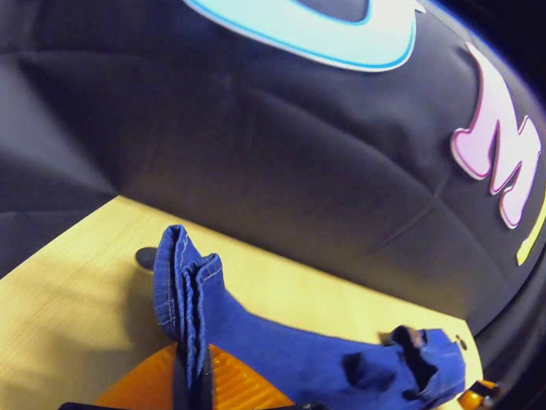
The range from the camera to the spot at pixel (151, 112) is 28.5 centimetres.
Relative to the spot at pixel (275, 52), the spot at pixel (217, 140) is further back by 6.5 centimetres.
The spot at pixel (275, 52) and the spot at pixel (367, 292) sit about 46.2 centimetres from each other.
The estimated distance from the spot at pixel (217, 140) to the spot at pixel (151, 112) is 9.9 centimetres.
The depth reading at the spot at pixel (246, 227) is 39.0 centimetres.
